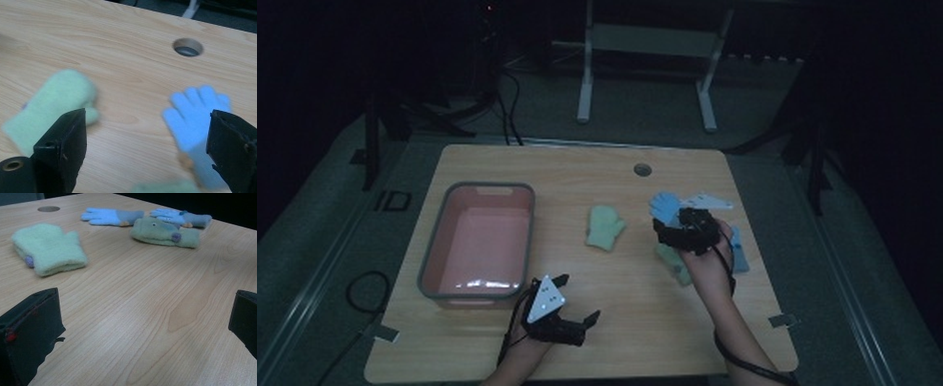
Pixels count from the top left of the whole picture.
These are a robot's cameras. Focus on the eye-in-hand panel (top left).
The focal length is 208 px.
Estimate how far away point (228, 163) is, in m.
0.082
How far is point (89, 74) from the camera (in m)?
0.297
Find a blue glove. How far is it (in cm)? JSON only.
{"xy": [199, 115], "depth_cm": 24.3}
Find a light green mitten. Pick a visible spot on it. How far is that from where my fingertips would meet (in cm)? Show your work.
Where the fingertips would meet: at (143, 126), depth ≈ 11.2 cm
Light green mitten: at (54, 108), depth ≈ 23.6 cm
Ahead = object depth − fingertip depth = 23.6 − 11.2 = 12.4 cm
Right of the fingertips ≈ -9.1 cm
Down from the fingertips ≈ -1.3 cm
Distance = √(ahead² + right² + down²) = √(12.4² + (-9.1)² + (-1.3)²) = 15.4 cm
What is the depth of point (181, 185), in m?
0.182
